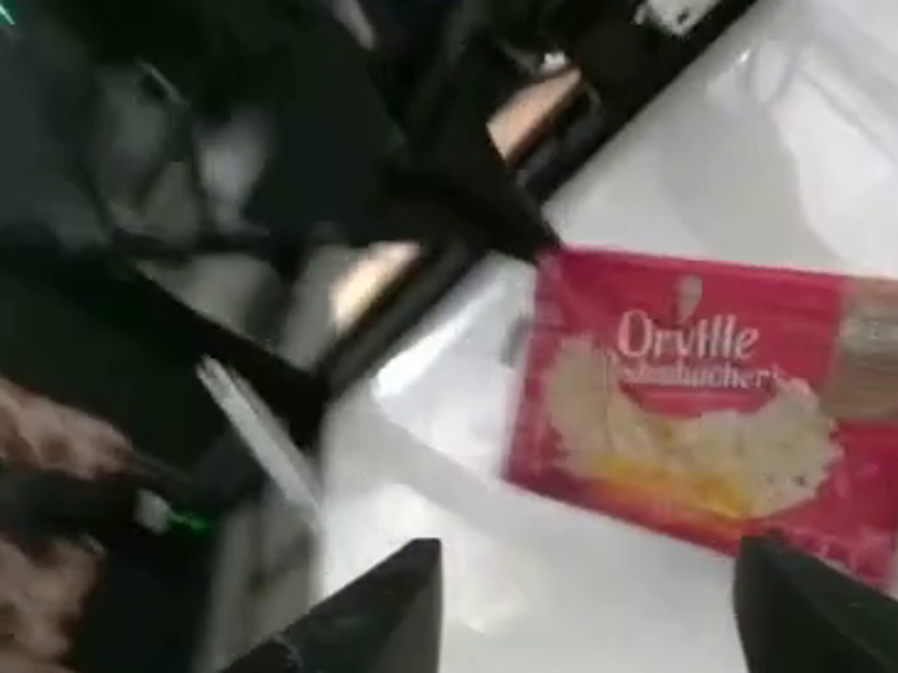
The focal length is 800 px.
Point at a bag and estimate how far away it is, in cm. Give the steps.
Location: (727, 416)
Edge pixels: (695, 544), (750, 267)
Size in the image = sqrt((750 - 695)^2 + (544 - 267)^2) = 282 px
Actual size ≈ 9.9 cm
Distance from the camera = focal length * actual size / size in the image = 800 * 9.9 / 282 = 28.1 cm
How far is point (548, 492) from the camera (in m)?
0.326
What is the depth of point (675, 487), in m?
0.292
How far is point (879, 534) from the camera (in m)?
0.248
